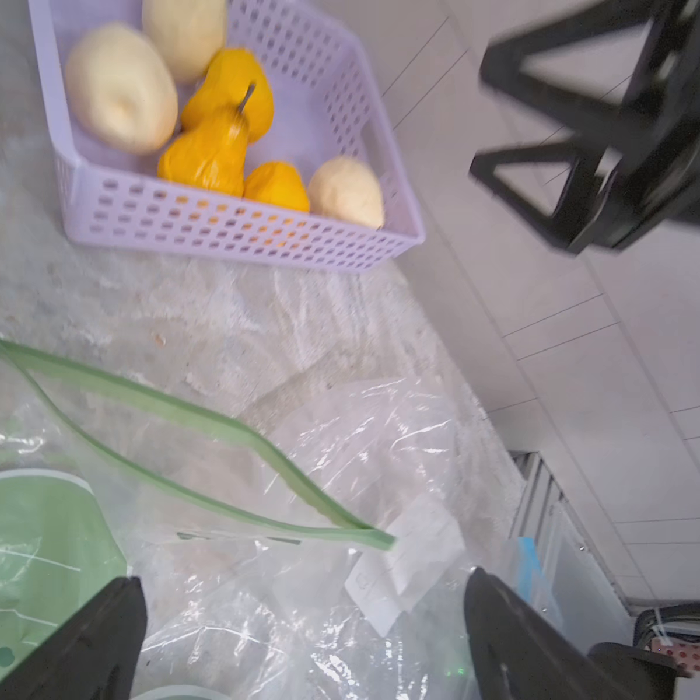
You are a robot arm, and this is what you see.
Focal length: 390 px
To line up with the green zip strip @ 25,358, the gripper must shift left.
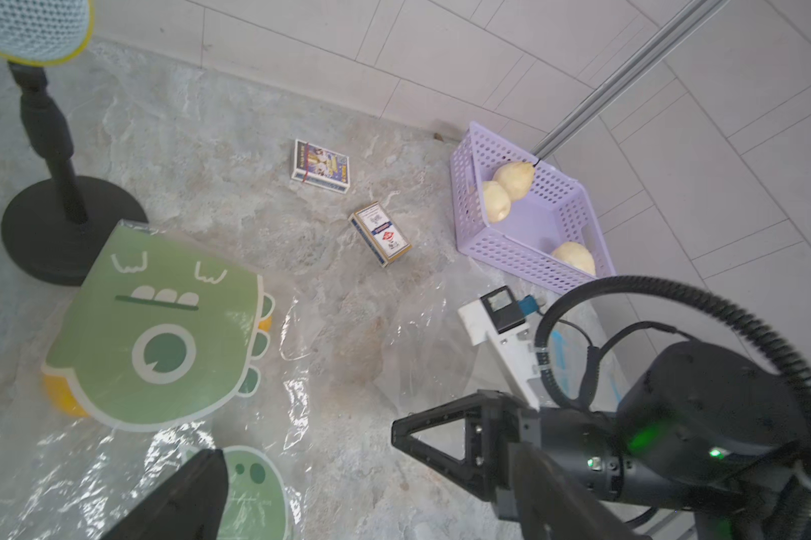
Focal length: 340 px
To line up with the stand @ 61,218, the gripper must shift left.
